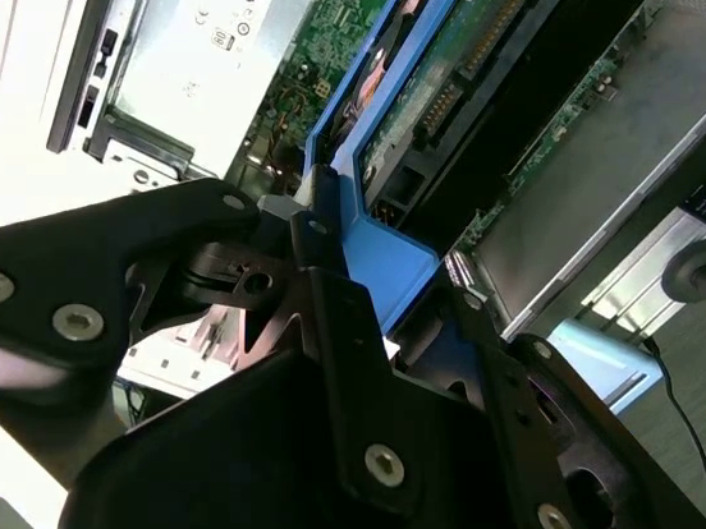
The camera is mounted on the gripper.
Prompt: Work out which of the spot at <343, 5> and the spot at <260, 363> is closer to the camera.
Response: The spot at <260, 363>

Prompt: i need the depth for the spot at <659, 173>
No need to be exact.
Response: About 32cm

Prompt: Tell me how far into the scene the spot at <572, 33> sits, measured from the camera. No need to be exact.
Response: About 11cm

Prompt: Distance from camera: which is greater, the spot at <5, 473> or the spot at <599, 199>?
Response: The spot at <599, 199>

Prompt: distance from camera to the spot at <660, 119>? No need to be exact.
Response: About 35cm

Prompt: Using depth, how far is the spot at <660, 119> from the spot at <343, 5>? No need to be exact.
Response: About 25cm

